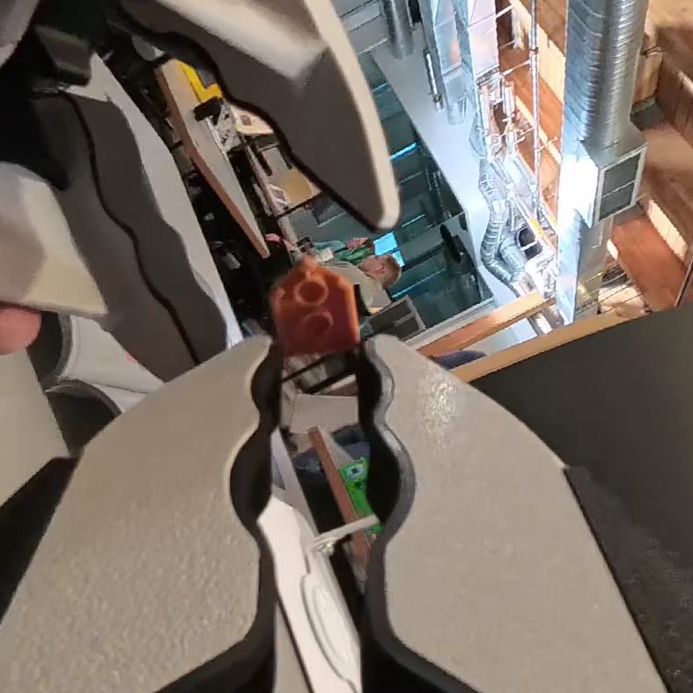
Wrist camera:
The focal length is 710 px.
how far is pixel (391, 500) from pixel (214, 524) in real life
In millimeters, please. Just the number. 28
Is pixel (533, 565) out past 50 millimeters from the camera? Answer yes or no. Yes.
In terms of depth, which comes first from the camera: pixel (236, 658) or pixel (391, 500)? pixel (236, 658)
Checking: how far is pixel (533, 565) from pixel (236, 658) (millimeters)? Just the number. 35
